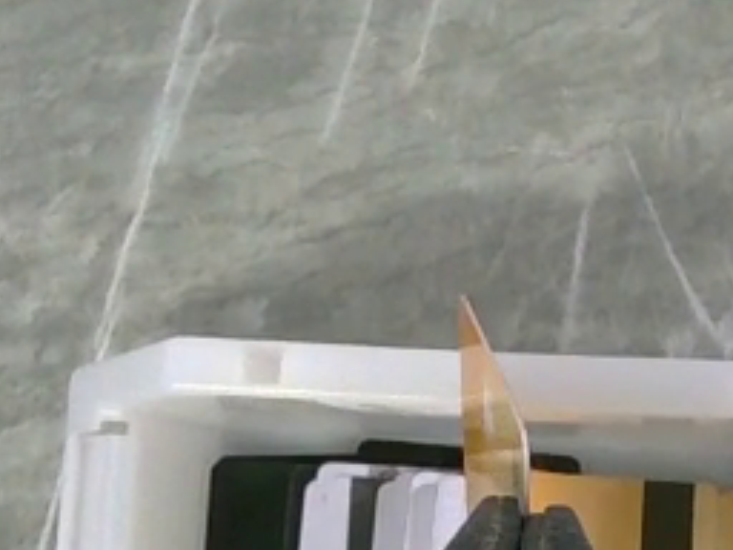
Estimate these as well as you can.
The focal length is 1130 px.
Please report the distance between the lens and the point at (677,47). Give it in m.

~0.286 m

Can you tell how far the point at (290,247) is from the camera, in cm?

~29.4 cm

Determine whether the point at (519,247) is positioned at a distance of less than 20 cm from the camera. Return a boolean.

false

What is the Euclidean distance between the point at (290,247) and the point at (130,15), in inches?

~3.0 in

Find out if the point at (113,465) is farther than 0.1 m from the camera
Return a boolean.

true

